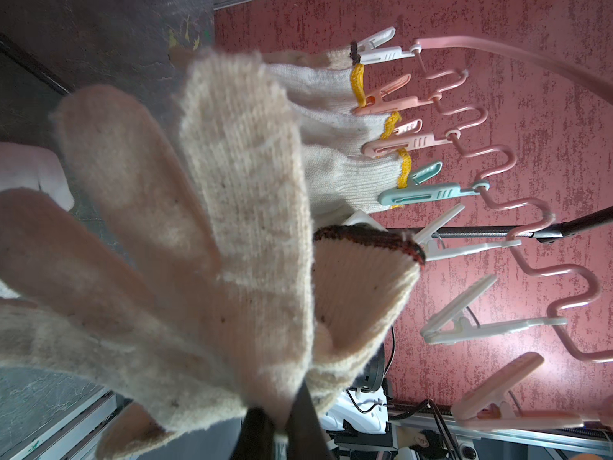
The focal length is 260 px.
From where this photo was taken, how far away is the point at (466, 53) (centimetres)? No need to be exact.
61
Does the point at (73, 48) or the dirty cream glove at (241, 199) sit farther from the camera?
point at (73, 48)
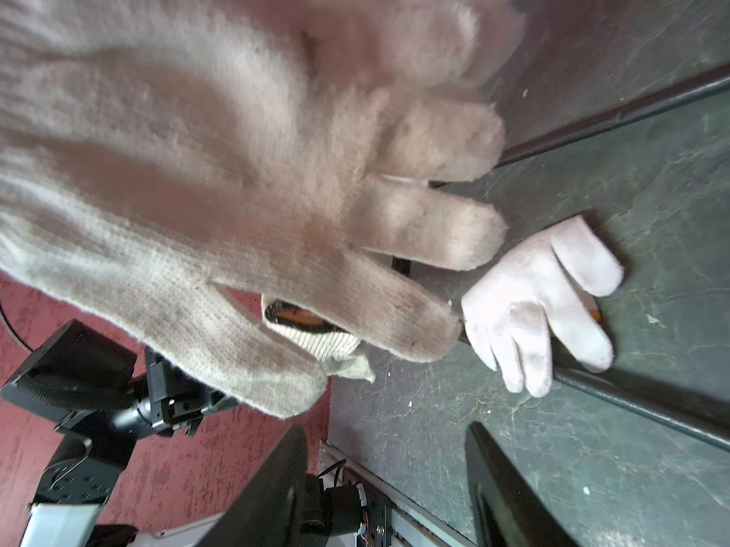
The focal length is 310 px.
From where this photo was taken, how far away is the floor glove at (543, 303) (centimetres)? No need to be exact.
25
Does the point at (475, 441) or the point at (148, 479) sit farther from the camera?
point at (148, 479)
